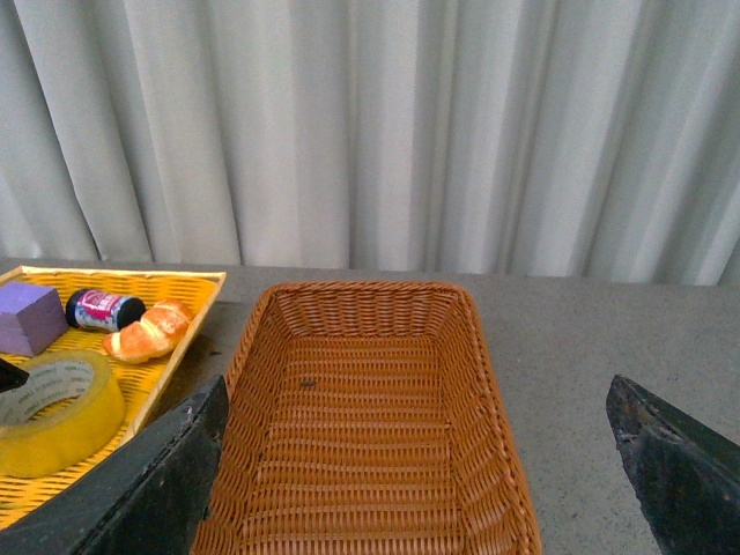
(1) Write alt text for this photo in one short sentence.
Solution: An empty brown bin sits on a grey table beside a yellow container of assorted items, with a pale curtain behind.
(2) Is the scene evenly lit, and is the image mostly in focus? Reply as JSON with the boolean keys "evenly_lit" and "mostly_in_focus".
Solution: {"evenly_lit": true, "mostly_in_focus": true}
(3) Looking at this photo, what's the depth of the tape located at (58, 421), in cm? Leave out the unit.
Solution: 38.1
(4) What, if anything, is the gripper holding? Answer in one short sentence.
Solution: The gripper isn't holding anything.
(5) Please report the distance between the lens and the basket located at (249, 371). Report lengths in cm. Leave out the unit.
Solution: 43.6
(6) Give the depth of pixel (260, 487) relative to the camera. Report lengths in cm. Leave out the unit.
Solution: 37.7
